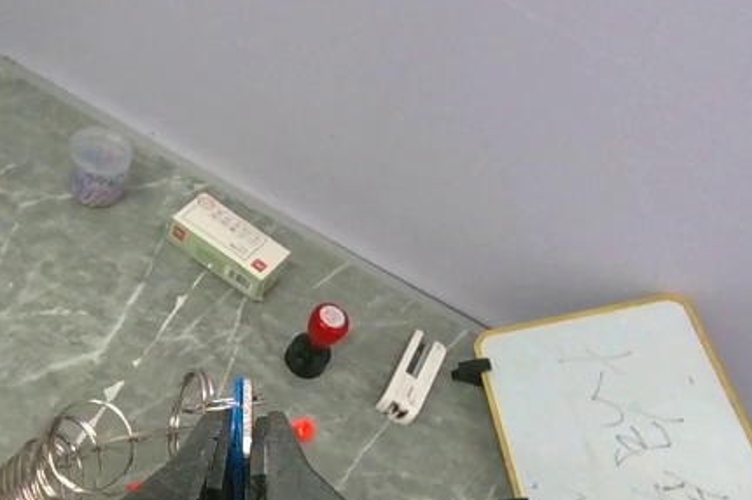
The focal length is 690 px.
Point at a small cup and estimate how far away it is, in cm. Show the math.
Location: (98, 151)
Edges: (101, 126), (101, 207)
Apparent size = 207 - 126 = 81 px
Physical size ~ 7.9 cm
Depth = focal length * physical size / apparent size = 690 * 7.9 / 81 = 67.3 cm
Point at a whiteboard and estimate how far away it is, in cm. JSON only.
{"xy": [619, 418], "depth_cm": 63.3}
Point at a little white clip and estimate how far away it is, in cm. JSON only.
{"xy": [401, 401], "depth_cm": 64.0}
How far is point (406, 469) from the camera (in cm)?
63.2
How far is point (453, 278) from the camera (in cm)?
76.5
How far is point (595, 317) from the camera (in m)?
0.688
